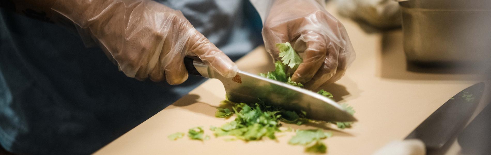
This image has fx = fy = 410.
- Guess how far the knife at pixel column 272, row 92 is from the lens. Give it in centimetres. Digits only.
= 55.1
